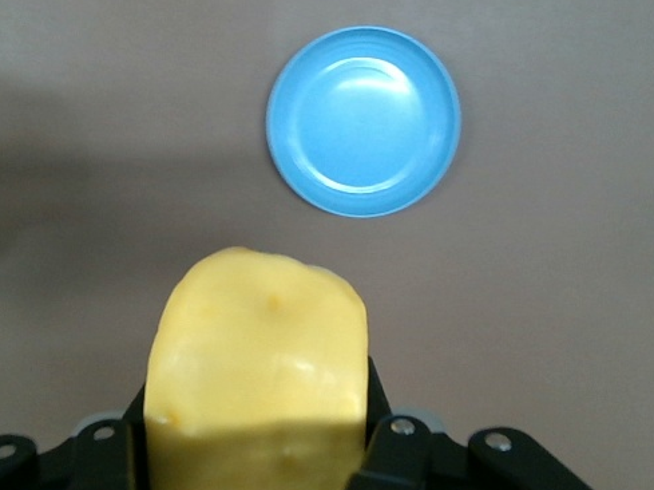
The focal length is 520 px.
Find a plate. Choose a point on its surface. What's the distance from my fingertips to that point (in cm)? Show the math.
Where the fingertips would meet: at (265, 379), depth ≈ 16.4 cm
Plate: at (364, 107), depth ≈ 54.9 cm
Forward = object depth − fingertip depth = 54.9 − 16.4 = 38.5 cm
Right of the fingertips ≈ 7.9 cm
Down from the fingertips ≈ -14.8 cm
Total distance = √(forward² + right² + down²) = √(38.5² + 7.9² + (-14.8)²) = 42.0 cm
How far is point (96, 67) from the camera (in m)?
0.556
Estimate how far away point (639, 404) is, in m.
0.611
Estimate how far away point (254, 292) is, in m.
0.128
